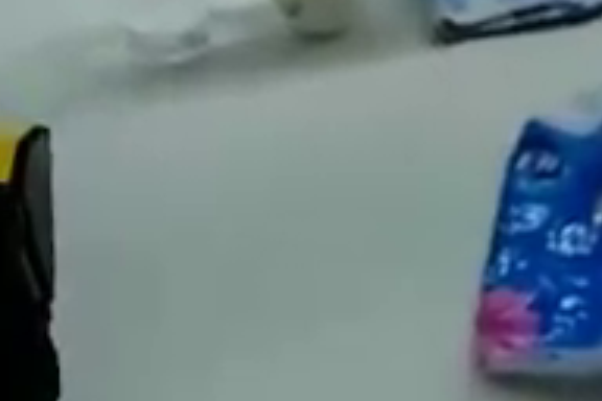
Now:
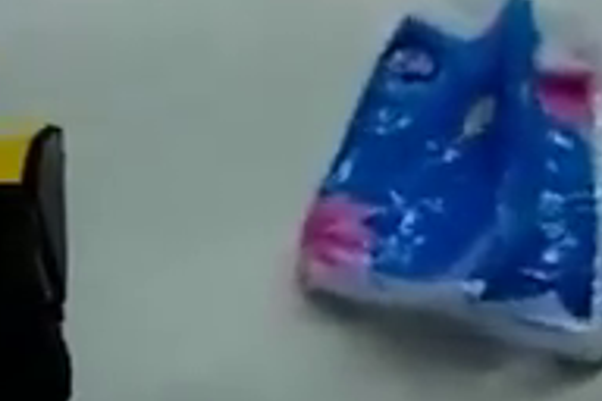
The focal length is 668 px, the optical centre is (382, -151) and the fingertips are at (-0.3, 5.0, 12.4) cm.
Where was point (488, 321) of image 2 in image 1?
out of view
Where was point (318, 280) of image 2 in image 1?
[498, 363]
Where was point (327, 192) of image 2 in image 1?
[490, 287]
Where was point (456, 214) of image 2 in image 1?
out of view
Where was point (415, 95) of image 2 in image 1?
[547, 191]
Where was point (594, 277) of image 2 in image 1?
out of view
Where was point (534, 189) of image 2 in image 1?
out of view
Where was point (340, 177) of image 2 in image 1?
[499, 272]
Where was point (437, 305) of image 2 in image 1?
out of view
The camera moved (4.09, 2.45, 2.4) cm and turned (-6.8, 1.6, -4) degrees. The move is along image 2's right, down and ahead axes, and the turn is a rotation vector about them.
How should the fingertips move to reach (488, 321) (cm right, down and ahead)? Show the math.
In image 1: out of view, so can't triangulate
Estimated depth ~ 15.9 cm
Right of the camera ~ 3.1 cm
Down from the camera ~ 14.0 cm
From the fingertips = (right, down, depth) - fingertips = (3.1, 14.0, 15.9) - (-0.3, 5.0, 12.4) = (3.4, 9.0, 3.5) cm
Between the fingers? no
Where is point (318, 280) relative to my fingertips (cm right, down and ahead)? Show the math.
In image 1: (498, 363)
Lens distortion: too large to triangulate
Estimated depth ~ 17.2 cm
Right of the camera ~ -2.0 cm
Down from the camera ~ 13.1 cm
From the fingertips = (right, down, depth) - fingertips = (-2.0, 13.1, 17.2) - (-0.3, 5.0, 12.4) = (-1.7, 8.1, 4.8) cm
Between the fingers? no
